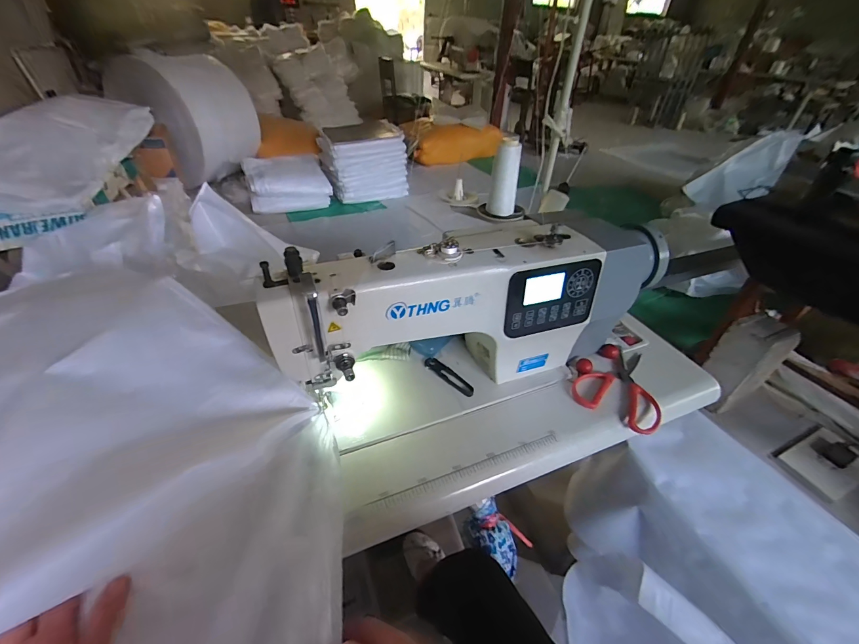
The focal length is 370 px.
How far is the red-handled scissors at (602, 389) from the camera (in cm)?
62.5
